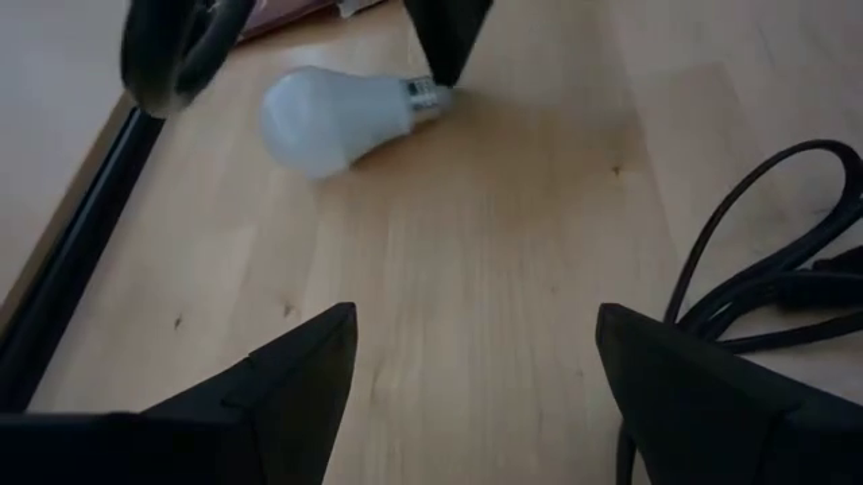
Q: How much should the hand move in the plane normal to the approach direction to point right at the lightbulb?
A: 6.7 centimetres left, 3.8 centimetres up
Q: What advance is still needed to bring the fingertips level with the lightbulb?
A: 14.8 centimetres
